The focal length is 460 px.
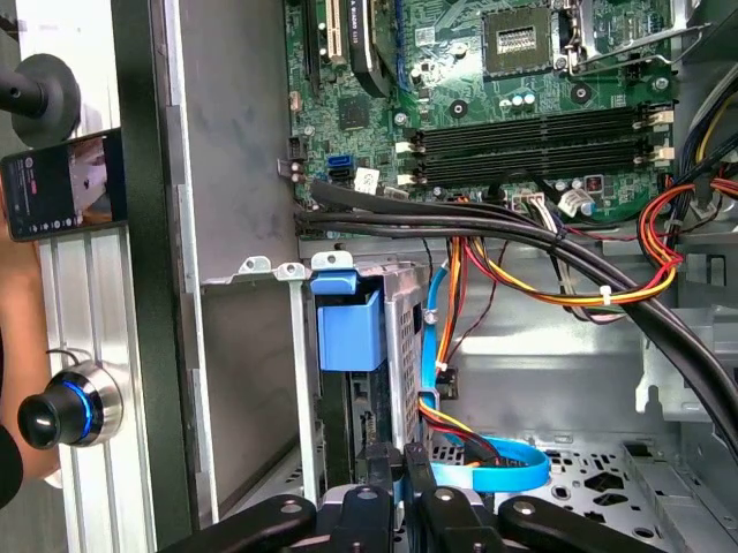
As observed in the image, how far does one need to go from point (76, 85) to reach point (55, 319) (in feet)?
0.693

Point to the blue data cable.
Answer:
(529, 475)

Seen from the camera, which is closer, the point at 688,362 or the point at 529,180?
the point at 688,362

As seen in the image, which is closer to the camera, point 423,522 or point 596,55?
point 423,522

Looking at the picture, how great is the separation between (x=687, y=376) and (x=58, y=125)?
19.52 inches

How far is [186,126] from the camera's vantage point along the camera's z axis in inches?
7.27

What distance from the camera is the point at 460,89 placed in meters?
0.299

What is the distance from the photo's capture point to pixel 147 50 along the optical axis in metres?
0.178

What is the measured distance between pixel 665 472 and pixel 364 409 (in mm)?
206

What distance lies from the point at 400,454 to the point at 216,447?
4.54 inches

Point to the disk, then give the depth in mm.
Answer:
(347, 328), 181 mm

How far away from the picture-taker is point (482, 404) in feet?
1.064

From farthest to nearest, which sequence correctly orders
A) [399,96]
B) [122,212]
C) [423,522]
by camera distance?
[122,212]
[399,96]
[423,522]

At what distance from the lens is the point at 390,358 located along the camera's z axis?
0.188 m

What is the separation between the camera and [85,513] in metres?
0.429

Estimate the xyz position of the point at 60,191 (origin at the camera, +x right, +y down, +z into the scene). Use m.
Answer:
(-0.274, -0.080, 0.400)

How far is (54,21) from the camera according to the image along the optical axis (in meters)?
0.401

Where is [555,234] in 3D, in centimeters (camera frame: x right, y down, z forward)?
(9.5, -2.4, 23.2)

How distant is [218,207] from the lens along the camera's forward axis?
0.249 m
